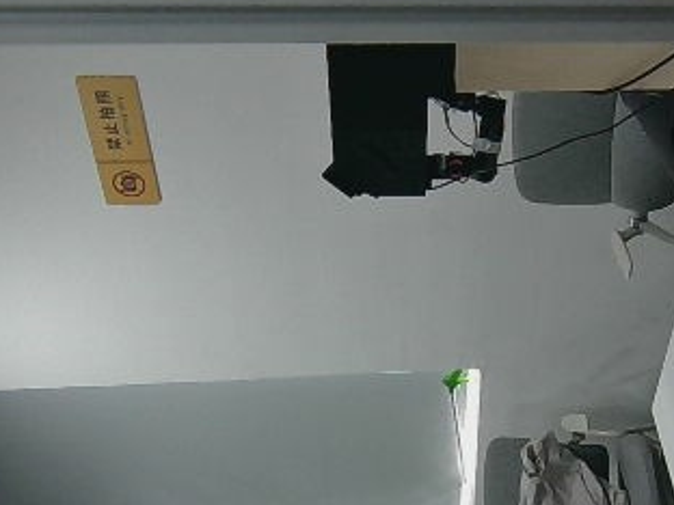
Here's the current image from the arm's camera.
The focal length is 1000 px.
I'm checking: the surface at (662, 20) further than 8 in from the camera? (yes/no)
yes

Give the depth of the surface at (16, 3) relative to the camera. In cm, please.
~45.8 cm

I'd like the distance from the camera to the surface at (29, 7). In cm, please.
~46.6 cm

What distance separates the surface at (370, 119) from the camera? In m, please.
~1.249 m

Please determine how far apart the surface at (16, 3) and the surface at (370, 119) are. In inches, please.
~32.0 in

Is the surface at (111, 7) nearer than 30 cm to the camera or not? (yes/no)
no

